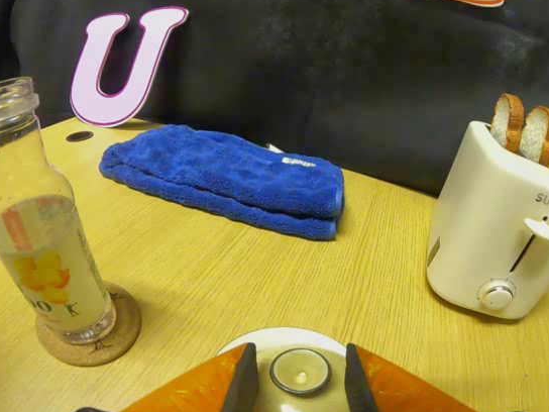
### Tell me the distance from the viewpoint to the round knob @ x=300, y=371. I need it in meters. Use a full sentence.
The distance between the lens and the round knob @ x=300, y=371 is 0.135 meters.

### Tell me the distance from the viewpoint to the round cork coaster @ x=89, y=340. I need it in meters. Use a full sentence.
The distance between the lens and the round cork coaster @ x=89, y=340 is 0.189 meters.

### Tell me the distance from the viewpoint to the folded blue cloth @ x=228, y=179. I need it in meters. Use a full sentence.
The distance between the lens and the folded blue cloth @ x=228, y=179 is 0.388 meters.

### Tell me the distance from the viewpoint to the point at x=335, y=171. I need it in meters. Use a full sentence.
The distance between the lens and the point at x=335, y=171 is 0.477 meters.

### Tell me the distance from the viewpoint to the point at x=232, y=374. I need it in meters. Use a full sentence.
The distance between the lens and the point at x=232, y=374 is 0.114 meters.

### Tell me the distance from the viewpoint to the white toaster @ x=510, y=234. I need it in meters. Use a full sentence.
The distance between the lens and the white toaster @ x=510, y=234 is 0.208 meters.

